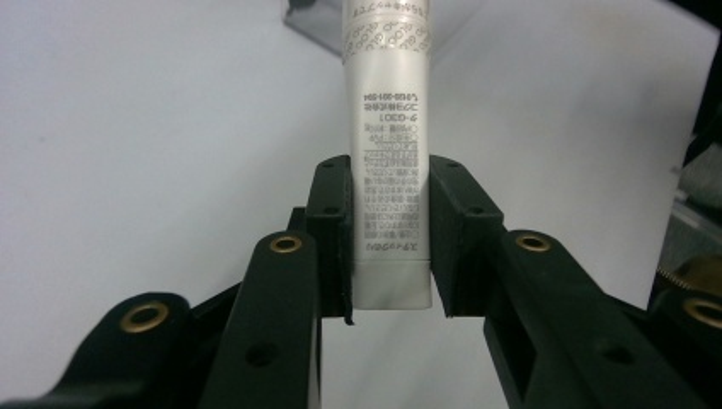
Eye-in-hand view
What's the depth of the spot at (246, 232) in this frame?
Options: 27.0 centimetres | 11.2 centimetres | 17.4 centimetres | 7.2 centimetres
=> 17.4 centimetres
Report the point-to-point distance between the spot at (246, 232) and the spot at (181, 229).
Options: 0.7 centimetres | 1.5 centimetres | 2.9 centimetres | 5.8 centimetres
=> 2.9 centimetres
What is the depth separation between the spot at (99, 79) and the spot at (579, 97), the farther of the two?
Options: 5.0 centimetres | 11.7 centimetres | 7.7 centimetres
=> 5.0 centimetres
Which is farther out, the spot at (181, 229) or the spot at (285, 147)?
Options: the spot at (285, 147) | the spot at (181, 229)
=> the spot at (285, 147)
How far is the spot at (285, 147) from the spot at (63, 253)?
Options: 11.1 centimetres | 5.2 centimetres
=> 11.1 centimetres
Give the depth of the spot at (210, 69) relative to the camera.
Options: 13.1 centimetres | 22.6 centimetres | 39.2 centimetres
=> 22.6 centimetres
